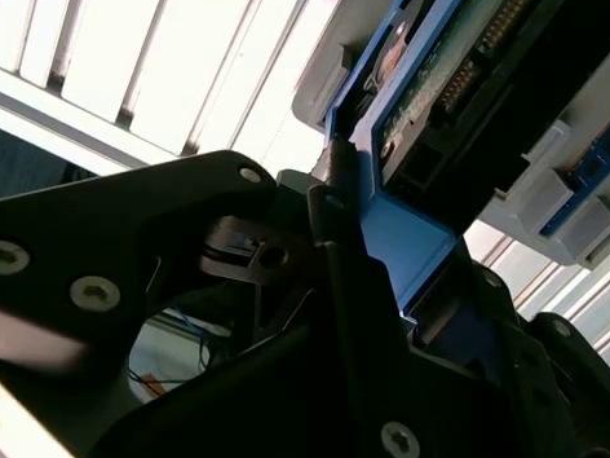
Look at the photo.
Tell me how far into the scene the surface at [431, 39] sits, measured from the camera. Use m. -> 0.140 m
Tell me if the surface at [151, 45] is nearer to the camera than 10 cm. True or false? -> false
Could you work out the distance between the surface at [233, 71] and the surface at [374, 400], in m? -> 0.242 m
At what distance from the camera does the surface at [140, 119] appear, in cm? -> 29.9 cm
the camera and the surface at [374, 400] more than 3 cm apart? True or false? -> true
